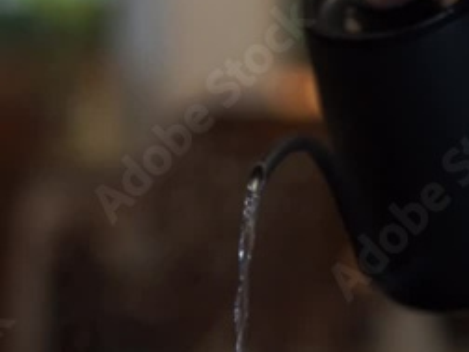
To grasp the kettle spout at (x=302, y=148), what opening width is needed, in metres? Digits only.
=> 0.038
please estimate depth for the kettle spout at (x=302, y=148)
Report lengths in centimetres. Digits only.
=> 108.3
